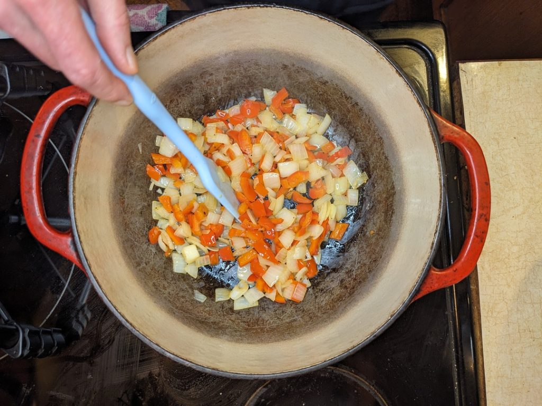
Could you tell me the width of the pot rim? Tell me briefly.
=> 26.2 cm, roughly.
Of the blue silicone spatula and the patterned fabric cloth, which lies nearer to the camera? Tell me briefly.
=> I'd say the blue silicone spatula.
